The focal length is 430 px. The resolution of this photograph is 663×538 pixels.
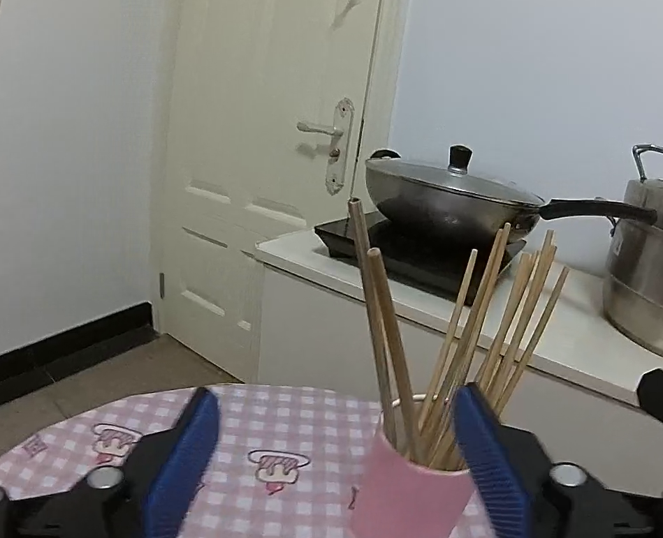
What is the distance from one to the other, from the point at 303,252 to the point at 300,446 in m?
0.356

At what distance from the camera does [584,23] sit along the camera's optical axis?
0.692 meters

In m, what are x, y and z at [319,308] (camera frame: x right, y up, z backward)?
(-0.017, -0.057, -0.619)

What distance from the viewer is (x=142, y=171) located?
1.551 m

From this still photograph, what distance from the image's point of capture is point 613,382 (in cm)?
41.3

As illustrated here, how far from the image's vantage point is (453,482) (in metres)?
0.227

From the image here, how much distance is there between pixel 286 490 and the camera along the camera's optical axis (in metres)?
0.322

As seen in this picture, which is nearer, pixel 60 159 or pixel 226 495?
pixel 226 495

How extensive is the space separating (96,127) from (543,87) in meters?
1.403

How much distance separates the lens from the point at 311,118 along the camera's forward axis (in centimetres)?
113.0

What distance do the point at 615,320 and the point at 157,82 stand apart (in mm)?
1622

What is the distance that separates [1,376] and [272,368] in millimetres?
1265

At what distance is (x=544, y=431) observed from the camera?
467mm

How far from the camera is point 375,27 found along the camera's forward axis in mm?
960

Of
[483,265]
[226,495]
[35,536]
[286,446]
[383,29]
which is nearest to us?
[35,536]

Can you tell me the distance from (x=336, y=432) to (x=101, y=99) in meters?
1.443

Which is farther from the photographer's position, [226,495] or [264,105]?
[264,105]

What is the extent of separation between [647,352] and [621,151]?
45.3 cm

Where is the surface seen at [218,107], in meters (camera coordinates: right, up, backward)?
(-0.371, 0.533, -1.318)

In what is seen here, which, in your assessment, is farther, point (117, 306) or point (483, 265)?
point (117, 306)

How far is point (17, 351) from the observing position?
1.273 metres

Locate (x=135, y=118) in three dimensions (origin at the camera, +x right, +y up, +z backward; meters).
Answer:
(-0.738, 0.569, -1.443)

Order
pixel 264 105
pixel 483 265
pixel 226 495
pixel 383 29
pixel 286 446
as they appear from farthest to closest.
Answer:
1. pixel 264 105
2. pixel 383 29
3. pixel 483 265
4. pixel 286 446
5. pixel 226 495
